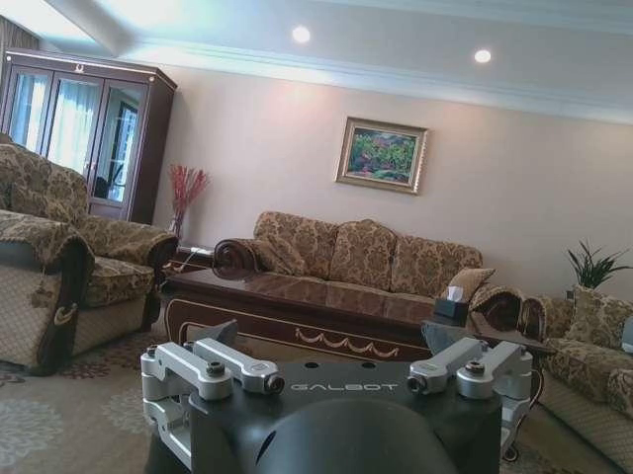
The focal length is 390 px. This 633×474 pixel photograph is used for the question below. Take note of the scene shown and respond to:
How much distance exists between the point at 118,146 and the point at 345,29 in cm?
232.5

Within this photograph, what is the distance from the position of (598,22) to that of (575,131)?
116.6cm

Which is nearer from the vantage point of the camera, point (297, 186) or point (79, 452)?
point (79, 452)

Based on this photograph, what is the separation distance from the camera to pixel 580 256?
3480 mm

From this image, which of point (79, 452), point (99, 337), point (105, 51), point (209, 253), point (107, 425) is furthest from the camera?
point (105, 51)

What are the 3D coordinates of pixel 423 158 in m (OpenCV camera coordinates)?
(1.059, -0.775, 3.668)

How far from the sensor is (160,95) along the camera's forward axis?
3.68 meters

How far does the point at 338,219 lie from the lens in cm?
375.6

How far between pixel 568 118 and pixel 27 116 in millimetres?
5099

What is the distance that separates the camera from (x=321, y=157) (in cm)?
377.4

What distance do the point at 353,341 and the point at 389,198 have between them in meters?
2.26

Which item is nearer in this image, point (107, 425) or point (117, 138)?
point (107, 425)

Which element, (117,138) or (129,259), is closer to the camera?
(129,259)

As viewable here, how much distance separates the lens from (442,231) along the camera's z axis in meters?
3.65

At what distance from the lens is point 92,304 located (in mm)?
1836

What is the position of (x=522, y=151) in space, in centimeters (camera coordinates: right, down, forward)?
(195.8, -82.4, 357.5)

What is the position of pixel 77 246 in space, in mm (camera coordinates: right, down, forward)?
(-994, 28, 1627)

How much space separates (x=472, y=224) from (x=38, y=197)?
3.36 meters

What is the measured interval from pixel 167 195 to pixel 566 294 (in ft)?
12.84

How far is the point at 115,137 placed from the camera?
363.3 centimetres

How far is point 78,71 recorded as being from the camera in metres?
3.58

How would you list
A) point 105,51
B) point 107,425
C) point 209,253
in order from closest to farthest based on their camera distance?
point 107,425, point 209,253, point 105,51

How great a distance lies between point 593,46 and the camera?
2.82 meters
